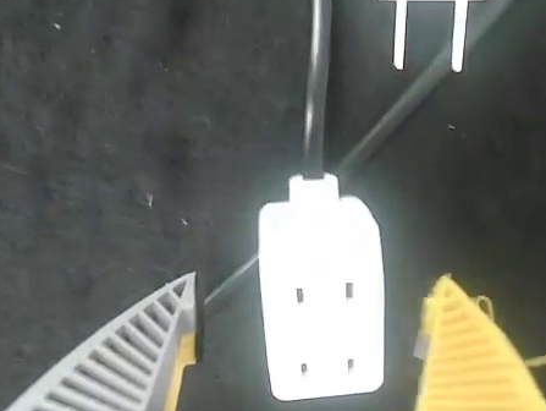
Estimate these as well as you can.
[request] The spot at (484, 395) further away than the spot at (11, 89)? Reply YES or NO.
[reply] NO
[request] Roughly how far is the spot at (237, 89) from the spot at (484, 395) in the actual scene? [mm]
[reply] Approx. 83 millimetres
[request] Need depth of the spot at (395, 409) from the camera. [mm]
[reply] Approx. 161 millimetres
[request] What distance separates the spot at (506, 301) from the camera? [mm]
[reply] Approx. 149 millimetres
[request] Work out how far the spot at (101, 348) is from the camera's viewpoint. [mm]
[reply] Approx. 98 millimetres
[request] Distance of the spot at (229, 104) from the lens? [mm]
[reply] Approx. 134 millimetres
